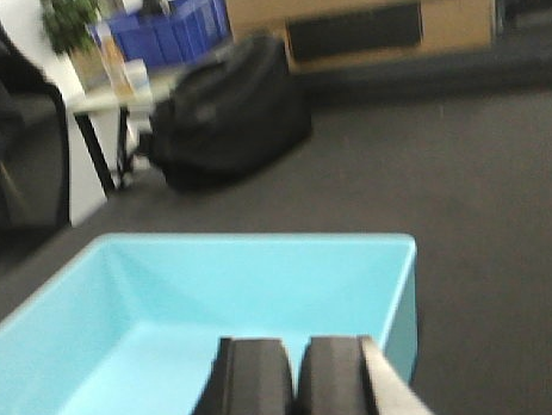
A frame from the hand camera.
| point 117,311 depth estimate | 61 cm |
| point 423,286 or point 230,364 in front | point 230,364 |
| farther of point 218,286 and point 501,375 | point 218,286 |
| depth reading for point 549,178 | 74 cm |
